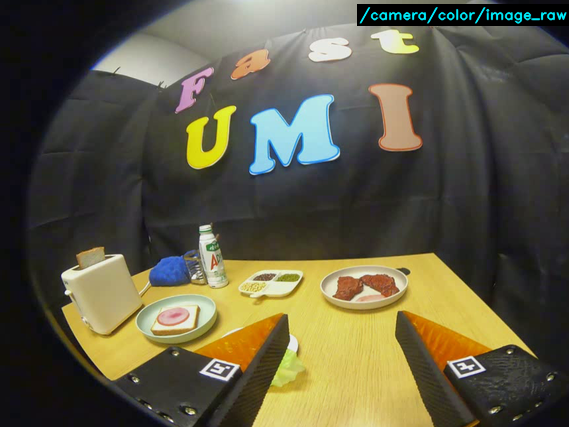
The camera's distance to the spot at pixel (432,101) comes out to 53.5 cm.
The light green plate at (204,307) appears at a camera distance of 44.1 cm.
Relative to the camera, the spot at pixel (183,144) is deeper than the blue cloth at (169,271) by 34.9 cm.
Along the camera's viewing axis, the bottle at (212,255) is 60.1 cm out.
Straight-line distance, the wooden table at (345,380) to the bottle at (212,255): 50.9 cm.
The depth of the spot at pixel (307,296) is 48.9 cm.
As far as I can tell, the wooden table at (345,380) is 18.1 cm from the camera.
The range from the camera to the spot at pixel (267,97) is 78.4 cm.
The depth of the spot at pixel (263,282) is 57.8 cm.
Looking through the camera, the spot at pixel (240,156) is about 84.8 cm away.
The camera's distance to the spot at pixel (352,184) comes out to 67.4 cm.
